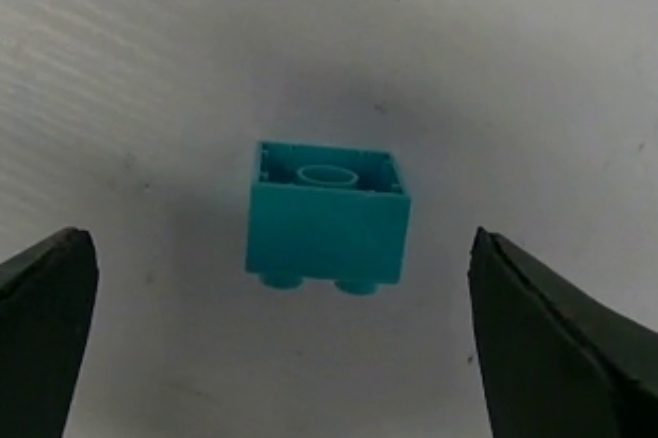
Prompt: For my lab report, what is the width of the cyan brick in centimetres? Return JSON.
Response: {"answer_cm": 3.2}

